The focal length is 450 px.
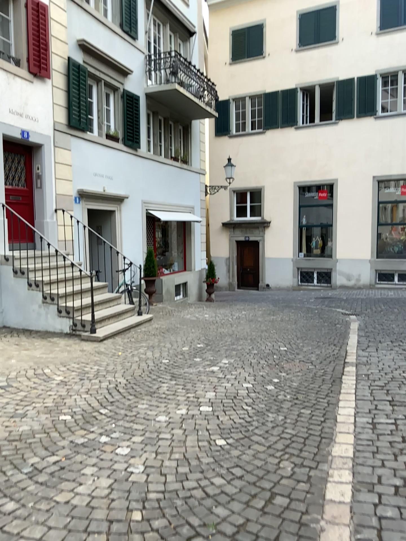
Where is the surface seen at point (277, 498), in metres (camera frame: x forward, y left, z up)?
(2.55, -0.42, -1.31)

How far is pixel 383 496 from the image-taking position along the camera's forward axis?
254 centimetres

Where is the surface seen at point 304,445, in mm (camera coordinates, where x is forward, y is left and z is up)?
(3248, -728, -1282)

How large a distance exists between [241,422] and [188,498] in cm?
122

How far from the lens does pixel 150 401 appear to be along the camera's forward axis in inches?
163

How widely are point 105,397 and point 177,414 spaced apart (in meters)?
0.82

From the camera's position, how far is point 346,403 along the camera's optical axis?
414 centimetres

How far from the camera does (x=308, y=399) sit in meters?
4.25

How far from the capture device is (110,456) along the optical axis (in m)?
3.03

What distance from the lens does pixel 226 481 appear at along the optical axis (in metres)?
2.73

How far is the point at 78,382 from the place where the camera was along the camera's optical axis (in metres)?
4.73

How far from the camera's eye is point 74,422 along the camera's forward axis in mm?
3639

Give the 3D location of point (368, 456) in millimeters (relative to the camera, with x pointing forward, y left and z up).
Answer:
(3037, -1110, -1270)

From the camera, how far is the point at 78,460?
2963 mm
